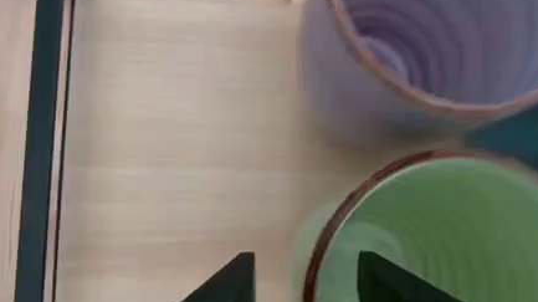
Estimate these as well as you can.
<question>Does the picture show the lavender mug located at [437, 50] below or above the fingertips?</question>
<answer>The lavender mug located at [437, 50] appears above the fingertips in the picture.</answer>
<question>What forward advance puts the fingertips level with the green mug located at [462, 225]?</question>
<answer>Around 2.9 centimetres forward.</answer>
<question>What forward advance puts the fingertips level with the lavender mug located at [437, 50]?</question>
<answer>Around 9.5 centimetres forward.</answer>
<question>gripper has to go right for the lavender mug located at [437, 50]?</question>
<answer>yes</answer>
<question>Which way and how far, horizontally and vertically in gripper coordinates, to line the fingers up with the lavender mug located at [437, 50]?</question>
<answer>The gripper should go 6.3 centimetres right and 5.4 centimetres up.</answer>
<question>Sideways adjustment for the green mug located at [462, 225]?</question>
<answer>Estimate: 5.4 centimetres right.</answer>
